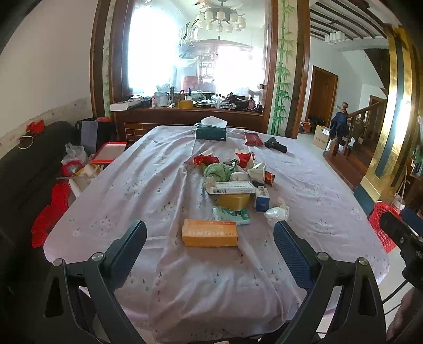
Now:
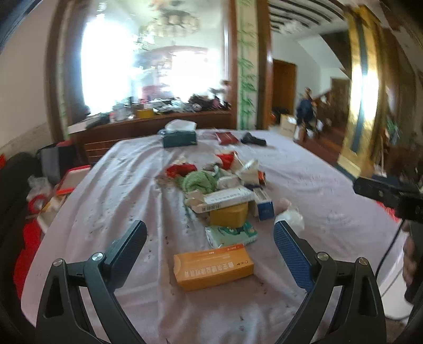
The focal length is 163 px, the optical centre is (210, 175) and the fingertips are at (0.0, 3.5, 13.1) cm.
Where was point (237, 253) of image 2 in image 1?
[229, 227]
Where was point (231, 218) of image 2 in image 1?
[232, 202]
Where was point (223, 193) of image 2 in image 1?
[232, 183]
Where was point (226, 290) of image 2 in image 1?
[215, 252]
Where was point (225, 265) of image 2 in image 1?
[218, 232]
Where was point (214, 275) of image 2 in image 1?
[207, 237]
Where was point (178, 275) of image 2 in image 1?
[183, 232]
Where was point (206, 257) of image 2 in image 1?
[206, 224]
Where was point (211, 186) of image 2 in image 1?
[225, 177]
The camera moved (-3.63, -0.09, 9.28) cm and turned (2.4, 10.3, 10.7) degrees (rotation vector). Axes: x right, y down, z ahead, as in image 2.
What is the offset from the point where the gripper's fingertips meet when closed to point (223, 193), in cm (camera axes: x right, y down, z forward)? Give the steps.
Match in image 1: (232, 183)
Lens distortion: too large to triangulate
Depth ~ 30.7 cm
Right of the camera = (x - centre x) * depth / focal length = (223 - 210) * 30.7 / 163 = 2.4 cm
Down from the camera = (y - centre y) * depth / focal length = (193 - 175) * 30.7 / 163 = 3.4 cm
From the fingertips = (right, down, depth) - fingertips = (2.4, 3.4, 30.7) - (0.0, 3.5, 13.1) = (2.4, -0.1, 17.6) cm
Between the fingers? no
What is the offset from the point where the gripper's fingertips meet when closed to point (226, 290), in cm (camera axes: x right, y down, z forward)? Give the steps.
Match in image 1: (215, 252)
Lens distortion: too large to triangulate
Depth ~ 17.9 cm
Right of the camera ~ 2.2 cm
Down from the camera ~ 15.5 cm
From the fingertips = (right, down, depth) - fingertips = (2.2, 15.5, 17.9) - (0.0, 3.5, 13.1) = (2.2, 12.0, 4.8) cm
Between the fingers? no
